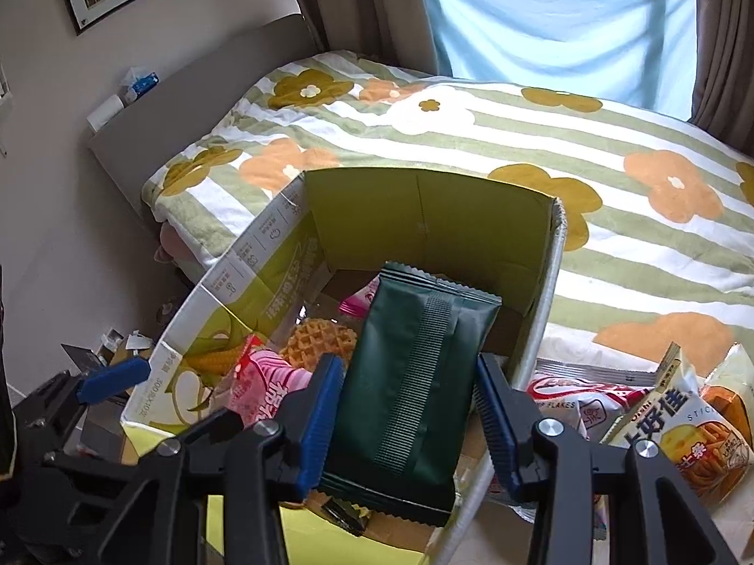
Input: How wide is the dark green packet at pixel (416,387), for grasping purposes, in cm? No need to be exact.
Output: Approximately 4 cm.
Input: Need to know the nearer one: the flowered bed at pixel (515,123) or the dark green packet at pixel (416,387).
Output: The nearer one is the dark green packet.
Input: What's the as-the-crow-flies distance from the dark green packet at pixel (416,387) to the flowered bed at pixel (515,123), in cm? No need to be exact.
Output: I get 87 cm.
